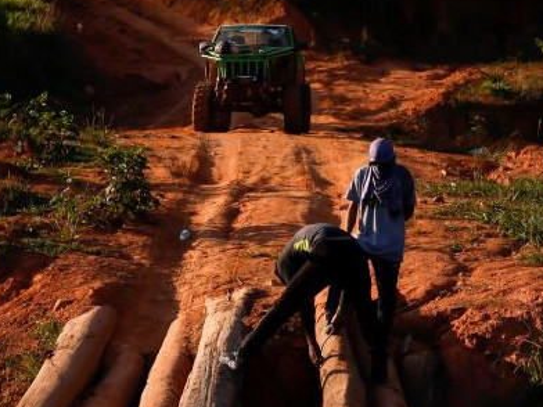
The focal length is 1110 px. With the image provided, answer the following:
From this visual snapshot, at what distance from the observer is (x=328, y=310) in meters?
7.52

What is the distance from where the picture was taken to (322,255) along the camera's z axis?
684cm

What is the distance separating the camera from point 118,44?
22.2 metres

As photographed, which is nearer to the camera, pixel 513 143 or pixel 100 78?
pixel 513 143

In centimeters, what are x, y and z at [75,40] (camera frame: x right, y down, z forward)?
(-376, -312, 2116)

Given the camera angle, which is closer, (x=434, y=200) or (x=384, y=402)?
(x=384, y=402)

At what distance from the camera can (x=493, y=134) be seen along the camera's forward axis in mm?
16551

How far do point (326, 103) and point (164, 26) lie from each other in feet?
22.7

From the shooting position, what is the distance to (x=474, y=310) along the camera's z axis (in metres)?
7.89

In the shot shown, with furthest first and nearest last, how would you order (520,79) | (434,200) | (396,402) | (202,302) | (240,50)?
(520,79) → (240,50) → (434,200) → (202,302) → (396,402)

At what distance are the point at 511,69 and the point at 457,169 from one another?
678cm

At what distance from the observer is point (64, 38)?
20.3 meters

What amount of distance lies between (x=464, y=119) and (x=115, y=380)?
10.7 metres

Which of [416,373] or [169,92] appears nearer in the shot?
[416,373]

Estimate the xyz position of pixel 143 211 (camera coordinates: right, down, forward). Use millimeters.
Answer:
(-1162, 67, 10059)

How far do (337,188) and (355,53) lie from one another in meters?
11.2

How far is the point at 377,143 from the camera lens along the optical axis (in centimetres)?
736

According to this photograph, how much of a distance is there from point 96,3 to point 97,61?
4.88 m

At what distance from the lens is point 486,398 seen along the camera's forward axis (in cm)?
737

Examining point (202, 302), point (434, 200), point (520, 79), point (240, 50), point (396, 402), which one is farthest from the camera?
point (520, 79)

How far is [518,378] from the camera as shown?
7.35 meters

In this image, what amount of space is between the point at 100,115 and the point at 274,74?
3.18 meters

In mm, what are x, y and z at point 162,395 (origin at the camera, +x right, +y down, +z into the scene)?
(-659, 1162, 6771)
